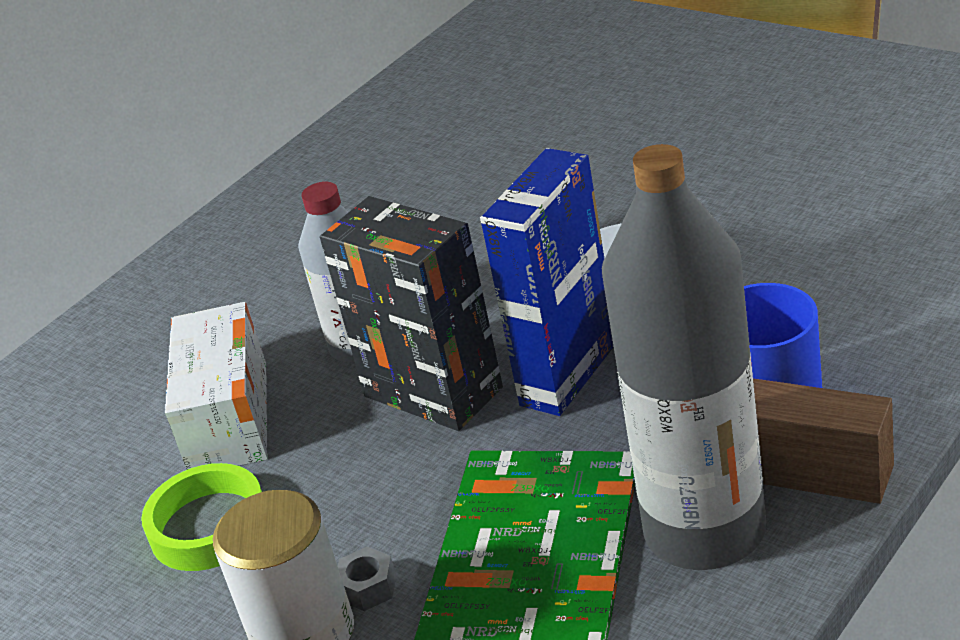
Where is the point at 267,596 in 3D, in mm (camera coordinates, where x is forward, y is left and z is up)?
(1068, 140, -182)

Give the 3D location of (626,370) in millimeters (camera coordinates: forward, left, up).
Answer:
(1049, -95, -33)

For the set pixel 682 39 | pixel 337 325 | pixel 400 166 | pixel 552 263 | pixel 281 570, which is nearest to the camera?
pixel 281 570

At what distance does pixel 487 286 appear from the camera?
4.741 ft

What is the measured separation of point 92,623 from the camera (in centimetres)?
119.1

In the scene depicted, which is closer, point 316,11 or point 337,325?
point 337,325

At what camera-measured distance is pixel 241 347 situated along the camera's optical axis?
1.317 meters

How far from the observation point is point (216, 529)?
3.563 ft

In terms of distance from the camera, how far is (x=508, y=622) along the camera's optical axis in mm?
1108

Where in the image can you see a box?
[550,279]

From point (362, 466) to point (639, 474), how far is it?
0.870 feet

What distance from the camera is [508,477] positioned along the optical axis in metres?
1.225

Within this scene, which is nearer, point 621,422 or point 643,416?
point 643,416

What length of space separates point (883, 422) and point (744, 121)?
0.541 meters

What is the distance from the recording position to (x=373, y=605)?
1.154 m

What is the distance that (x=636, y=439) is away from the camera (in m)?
1.085

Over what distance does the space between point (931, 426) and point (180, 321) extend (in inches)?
24.15

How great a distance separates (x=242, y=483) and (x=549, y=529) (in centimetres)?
25.2
